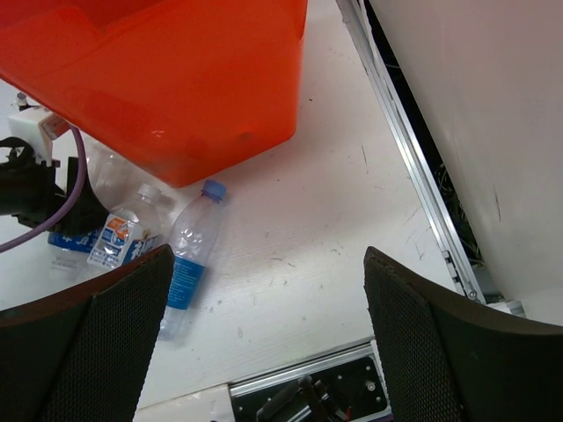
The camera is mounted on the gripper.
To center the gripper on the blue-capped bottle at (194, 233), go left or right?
Left.
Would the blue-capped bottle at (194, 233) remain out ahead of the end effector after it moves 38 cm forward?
No.
